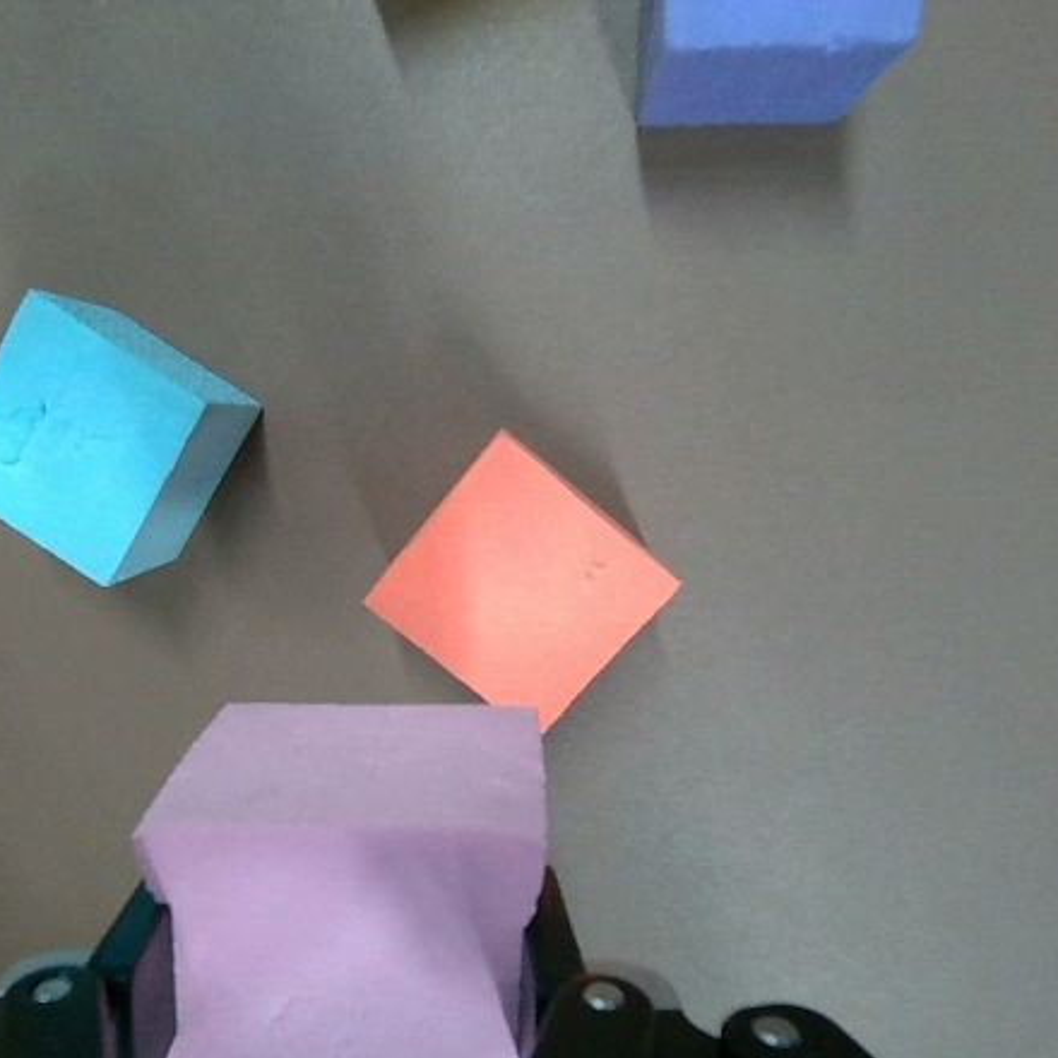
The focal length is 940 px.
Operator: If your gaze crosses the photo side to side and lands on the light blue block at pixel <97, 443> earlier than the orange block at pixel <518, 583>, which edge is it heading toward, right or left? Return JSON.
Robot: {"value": "right"}
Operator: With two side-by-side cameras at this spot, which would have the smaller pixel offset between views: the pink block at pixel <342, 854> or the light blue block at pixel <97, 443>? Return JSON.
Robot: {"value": "the light blue block"}
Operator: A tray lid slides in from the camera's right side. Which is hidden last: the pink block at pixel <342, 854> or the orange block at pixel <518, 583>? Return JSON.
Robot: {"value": "the pink block"}
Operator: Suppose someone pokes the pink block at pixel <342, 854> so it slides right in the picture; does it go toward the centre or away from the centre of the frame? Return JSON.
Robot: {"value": "toward the centre"}
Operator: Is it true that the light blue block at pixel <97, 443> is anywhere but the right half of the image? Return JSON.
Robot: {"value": "yes"}
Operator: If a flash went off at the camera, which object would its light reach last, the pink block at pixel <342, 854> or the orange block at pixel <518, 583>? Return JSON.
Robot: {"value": "the orange block"}
